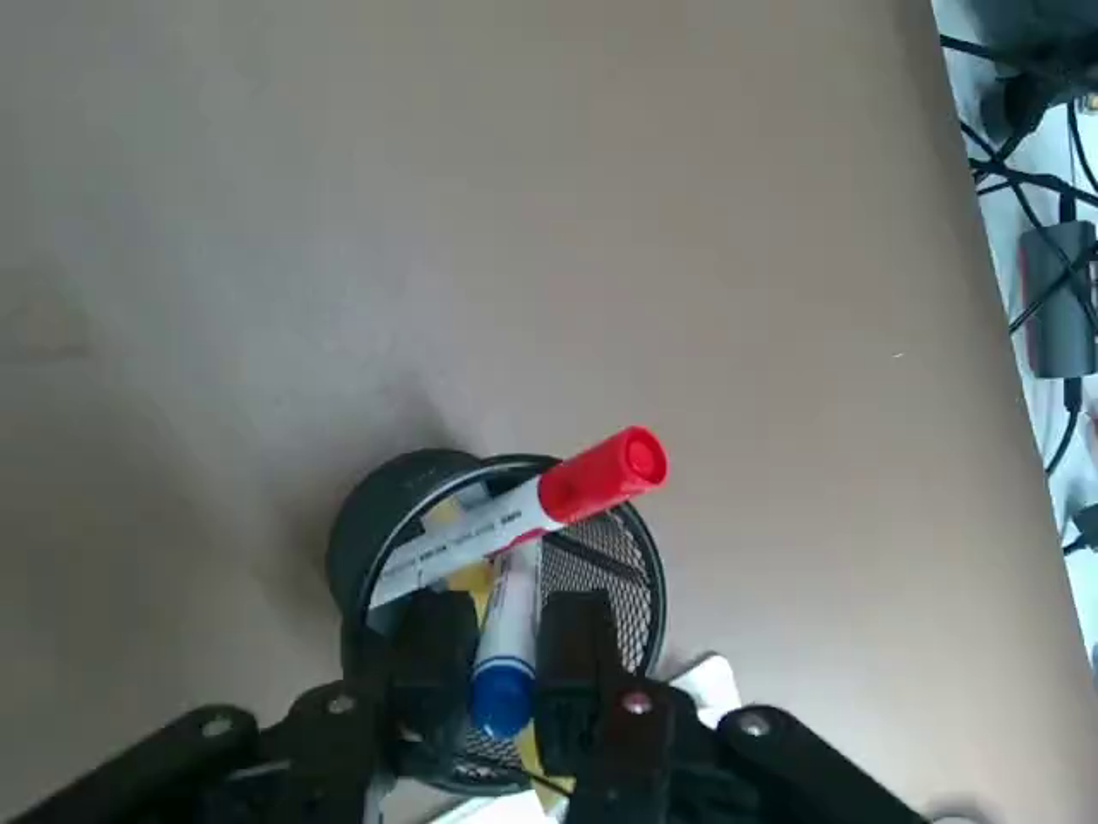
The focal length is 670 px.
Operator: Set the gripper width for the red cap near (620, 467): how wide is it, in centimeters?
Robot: It measures about 1.4 cm.
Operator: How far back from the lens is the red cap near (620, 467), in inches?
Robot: Estimated at 5.5 in.
